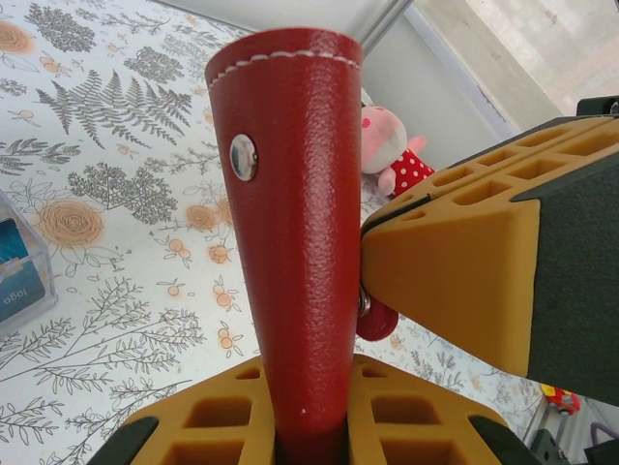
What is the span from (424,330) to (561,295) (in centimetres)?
42.8

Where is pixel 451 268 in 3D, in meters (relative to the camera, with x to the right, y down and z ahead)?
(0.030, 0.007, 0.077)

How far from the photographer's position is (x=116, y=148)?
0.337m

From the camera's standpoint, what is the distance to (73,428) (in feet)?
0.709

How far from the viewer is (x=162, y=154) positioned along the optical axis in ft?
1.201

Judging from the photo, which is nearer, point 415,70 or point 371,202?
point 371,202

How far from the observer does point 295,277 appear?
53mm

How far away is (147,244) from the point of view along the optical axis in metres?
0.306

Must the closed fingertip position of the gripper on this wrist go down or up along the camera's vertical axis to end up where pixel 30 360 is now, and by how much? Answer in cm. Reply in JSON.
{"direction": "down", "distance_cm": 4.0}

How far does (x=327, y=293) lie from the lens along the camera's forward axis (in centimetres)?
5.4

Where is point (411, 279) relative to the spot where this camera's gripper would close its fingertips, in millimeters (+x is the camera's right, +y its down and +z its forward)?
(22, -24, -8)

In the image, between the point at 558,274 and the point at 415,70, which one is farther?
the point at 415,70

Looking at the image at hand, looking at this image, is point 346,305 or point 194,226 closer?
point 346,305

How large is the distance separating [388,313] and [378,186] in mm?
474

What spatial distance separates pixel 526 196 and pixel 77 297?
27.3cm

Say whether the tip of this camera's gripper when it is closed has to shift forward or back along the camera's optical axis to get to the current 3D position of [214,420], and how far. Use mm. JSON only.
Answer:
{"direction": "back", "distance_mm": 22}

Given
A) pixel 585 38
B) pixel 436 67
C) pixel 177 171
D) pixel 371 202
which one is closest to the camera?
pixel 177 171

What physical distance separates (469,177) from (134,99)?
37.9cm

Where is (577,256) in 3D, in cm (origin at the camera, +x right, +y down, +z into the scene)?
(4.8, 0.4, 6.7)

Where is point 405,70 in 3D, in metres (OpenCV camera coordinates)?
(0.221, -0.358, 0.835)

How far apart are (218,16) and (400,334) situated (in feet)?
1.906

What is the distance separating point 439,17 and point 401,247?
0.865m

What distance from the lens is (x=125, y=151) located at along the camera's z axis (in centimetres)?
34.2

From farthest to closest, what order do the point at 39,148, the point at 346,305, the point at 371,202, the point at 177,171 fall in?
the point at 371,202 > the point at 177,171 > the point at 39,148 > the point at 346,305

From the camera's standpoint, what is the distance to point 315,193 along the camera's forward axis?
0.169ft

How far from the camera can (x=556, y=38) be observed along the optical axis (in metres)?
0.652

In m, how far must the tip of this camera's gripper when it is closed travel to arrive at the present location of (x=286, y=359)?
0.042
